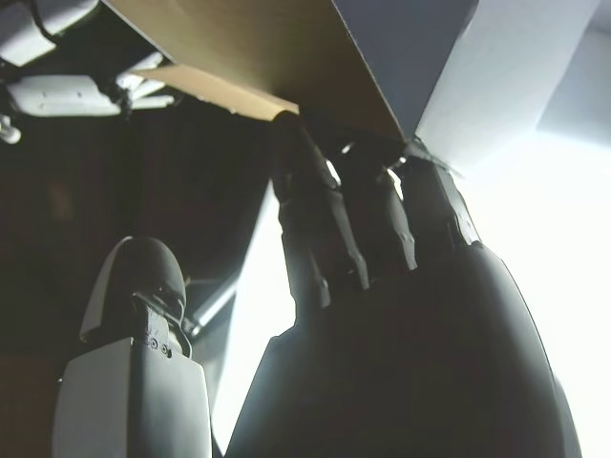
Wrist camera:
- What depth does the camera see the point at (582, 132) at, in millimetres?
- Roughly 273 millimetres
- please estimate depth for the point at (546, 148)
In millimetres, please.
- Roughly 292 millimetres
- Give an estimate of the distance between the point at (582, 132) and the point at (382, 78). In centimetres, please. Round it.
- Roughly 26 centimetres
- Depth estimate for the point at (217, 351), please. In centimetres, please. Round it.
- Roughly 63 centimetres
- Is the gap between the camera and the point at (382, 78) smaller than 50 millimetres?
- No
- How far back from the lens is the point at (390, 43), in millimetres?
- Roughly 112 millimetres
